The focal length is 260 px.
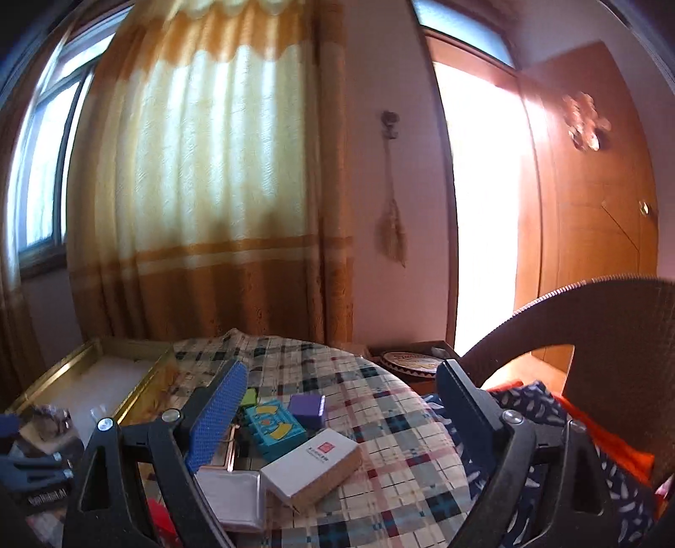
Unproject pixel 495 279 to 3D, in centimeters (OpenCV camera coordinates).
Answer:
(89.0, -6.2, 129.6)

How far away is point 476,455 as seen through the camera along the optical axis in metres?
0.07

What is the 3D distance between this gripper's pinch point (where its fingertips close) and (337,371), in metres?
0.24

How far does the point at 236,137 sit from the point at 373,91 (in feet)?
1.85

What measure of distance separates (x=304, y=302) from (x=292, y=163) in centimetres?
39.6

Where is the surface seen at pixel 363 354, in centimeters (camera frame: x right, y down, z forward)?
(6.8, 19.1, 75.9)

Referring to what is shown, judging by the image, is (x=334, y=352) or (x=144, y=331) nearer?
(x=334, y=352)

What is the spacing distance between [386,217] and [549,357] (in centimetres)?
137.2

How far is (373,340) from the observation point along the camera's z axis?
0.98 m

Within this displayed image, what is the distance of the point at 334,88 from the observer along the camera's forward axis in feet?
1.97

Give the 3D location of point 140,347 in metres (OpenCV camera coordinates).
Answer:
(-0.347, 0.098, 0.345)

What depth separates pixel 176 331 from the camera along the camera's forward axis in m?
0.69

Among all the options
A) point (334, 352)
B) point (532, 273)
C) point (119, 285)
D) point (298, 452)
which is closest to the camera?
point (298, 452)

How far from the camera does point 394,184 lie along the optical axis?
87.3 cm

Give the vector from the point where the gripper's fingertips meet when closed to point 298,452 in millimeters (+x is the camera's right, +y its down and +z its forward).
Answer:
(-36, 100, 58)

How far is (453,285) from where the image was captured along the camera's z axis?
1032 mm

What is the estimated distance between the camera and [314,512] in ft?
0.47

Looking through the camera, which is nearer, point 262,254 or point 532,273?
point 262,254

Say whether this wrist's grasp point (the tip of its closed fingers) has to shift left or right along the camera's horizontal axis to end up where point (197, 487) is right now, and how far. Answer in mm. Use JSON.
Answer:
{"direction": "left", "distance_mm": 37}

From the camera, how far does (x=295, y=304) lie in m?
0.75

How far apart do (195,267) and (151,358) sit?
0.35 metres

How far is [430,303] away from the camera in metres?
1.02

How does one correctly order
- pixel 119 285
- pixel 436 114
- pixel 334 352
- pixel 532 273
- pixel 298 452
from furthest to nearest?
pixel 532 273 → pixel 436 114 → pixel 119 285 → pixel 334 352 → pixel 298 452

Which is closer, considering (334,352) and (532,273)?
(334,352)

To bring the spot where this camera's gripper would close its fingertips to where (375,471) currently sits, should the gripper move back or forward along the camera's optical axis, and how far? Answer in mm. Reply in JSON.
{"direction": "forward", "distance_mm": 52}

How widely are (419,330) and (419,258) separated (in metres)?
0.30

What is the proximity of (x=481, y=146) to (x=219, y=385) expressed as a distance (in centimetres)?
148.6
